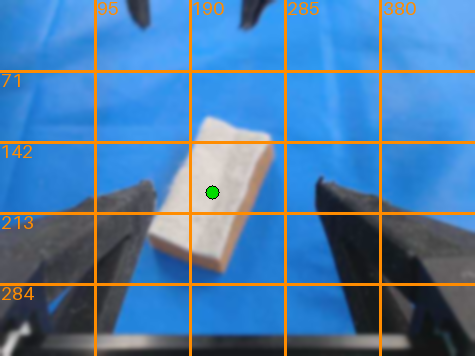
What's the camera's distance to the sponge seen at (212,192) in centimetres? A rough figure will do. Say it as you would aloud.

thirty-four centimetres

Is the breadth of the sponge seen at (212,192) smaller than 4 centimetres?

no

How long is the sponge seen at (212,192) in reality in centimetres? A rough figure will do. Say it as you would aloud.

eleven centimetres

